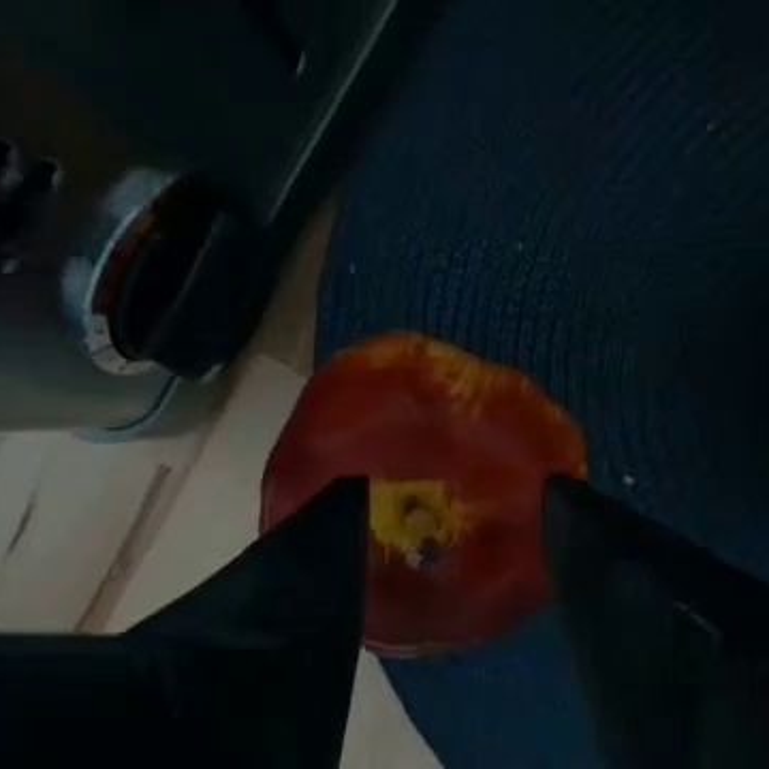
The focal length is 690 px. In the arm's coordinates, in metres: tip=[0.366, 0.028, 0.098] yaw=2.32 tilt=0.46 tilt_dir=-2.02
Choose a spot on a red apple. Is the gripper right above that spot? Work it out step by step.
Red apple: at (421, 513)
Going straight down, the gripper lands at: (472, 507)
Offset right in the picture ~ -0.008 m
Offset up in the picture ~ 0.000 m
Picture right, in the arm's axes = (cos(yaw), sin(yaw)) = (cos(2.32), sin(2.32)) = (-0.681, 0.732)
Picture up, in the arm's axes = (-sin(yaw), cos(yaw)) = (-0.732, -0.681)
Move = offset right * picture right + offset up * picture up = -0.008 * (-0.681, 0.732) + 0.000 * (-0.732, -0.681) = (0.005, -0.006) m
Target = tip + move = (0.366, 0.028) + (0.005, -0.006) = (0.371, 0.022) m
Distance to move = sqrt(0.005**2 + (-0.006)**2) = 0.008 m
Lined up (within 0.02 m)? 0.008 < 0.02, so yes
